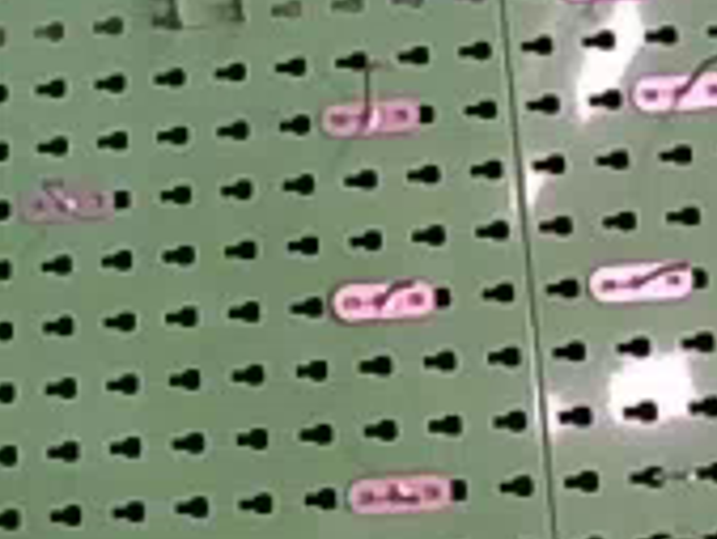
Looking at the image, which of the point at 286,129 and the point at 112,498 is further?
the point at 286,129

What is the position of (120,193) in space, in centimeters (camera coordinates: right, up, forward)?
(-19.5, 6.2, 74.5)

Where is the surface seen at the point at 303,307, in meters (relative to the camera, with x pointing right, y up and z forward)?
(-0.045, -0.031, 0.726)

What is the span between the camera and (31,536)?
2.199 ft

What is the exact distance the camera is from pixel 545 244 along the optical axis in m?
0.720

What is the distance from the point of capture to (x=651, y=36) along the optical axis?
30.00 inches

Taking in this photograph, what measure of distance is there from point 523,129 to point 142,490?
40.8 centimetres

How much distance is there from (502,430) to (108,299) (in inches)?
12.75

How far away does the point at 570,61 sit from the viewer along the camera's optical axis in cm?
75.1

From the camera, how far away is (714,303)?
2.332 feet

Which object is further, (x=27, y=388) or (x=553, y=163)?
(x=553, y=163)

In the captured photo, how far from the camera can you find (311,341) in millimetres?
704

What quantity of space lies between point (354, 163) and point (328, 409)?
7.68 inches

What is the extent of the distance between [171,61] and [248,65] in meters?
0.063

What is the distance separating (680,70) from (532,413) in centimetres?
29.5

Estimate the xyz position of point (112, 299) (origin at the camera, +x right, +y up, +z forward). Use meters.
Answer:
(-0.194, -0.024, 0.711)

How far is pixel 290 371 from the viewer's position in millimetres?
699

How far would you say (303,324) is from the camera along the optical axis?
0.706 metres

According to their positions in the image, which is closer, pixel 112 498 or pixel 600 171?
pixel 112 498

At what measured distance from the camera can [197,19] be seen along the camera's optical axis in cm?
76.1

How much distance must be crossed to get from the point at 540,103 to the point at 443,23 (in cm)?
10.1
